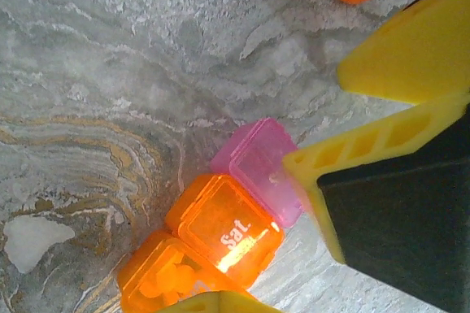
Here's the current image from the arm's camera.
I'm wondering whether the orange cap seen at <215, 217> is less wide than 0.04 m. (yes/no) Yes
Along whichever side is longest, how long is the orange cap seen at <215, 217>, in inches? Approximately 1.6 in
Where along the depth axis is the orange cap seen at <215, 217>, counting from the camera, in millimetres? Approximately 113 mm
